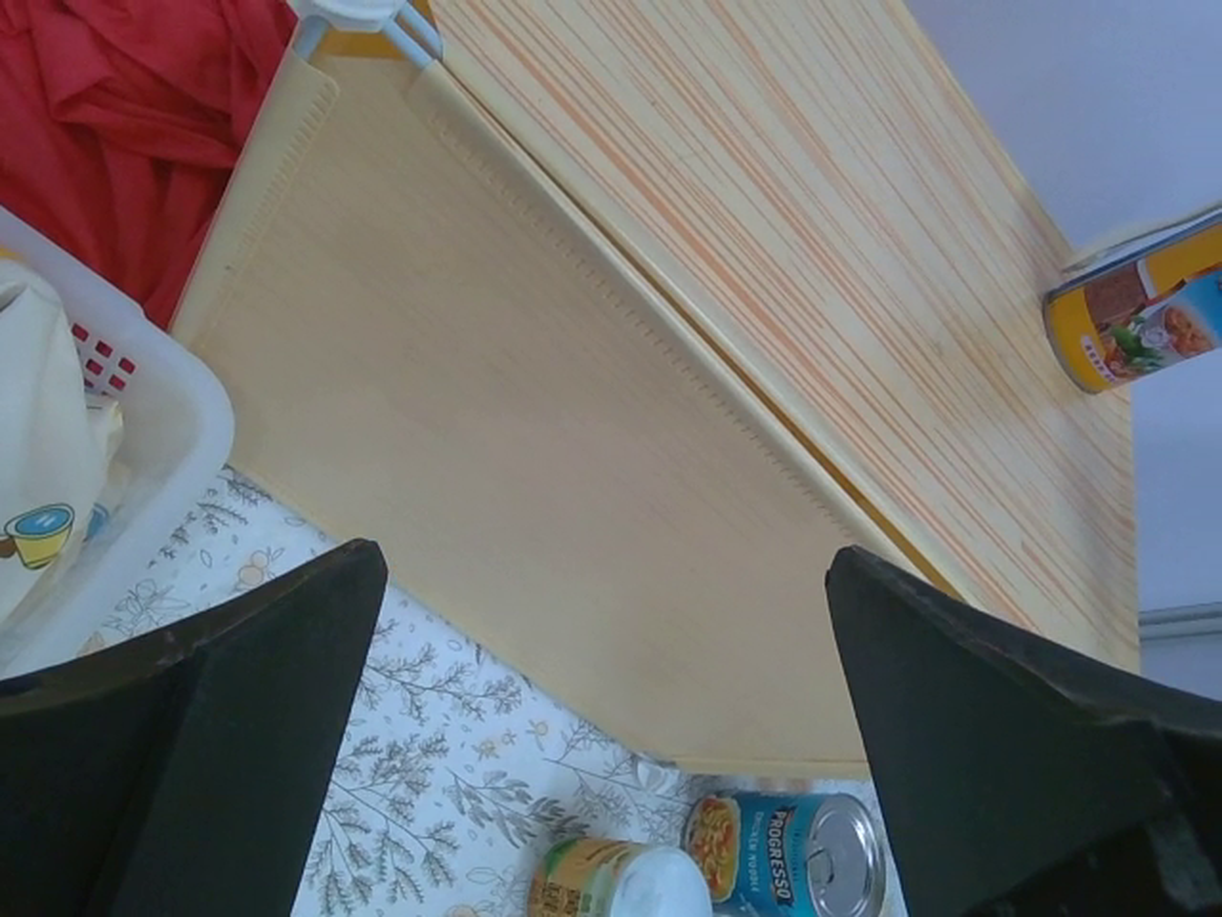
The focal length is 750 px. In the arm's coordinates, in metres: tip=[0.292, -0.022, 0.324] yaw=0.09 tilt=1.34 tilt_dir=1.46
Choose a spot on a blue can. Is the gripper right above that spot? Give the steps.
Blue can: at (778, 854)
Going straight down, the gripper lands at: (561, 575)
Offset right in the picture ≈ 0.327 m
Offset up in the picture ≈ -0.087 m
Picture right, in the arm's axes = (cos(yaw), sin(yaw)) = (cos(0.09), sin(0.09)) = (0.996, 0.090)
Picture up, in the arm's axes = (-sin(yaw), cos(yaw)) = (-0.090, 0.996)
Move = offset right × picture right + offset up × picture up = 0.327 × (0.996, 0.090) + (-0.087) × (-0.090, 0.996) = (0.334, -0.057) m
Goal = tip + move = (0.292, -0.022) + (0.334, -0.057) = (0.626, -0.079) m
Distance to move = √(0.334² + (-0.057)²) = 0.339 m
Lined up (within 0.02 m)? 0.339 ≥ 0.02, so no
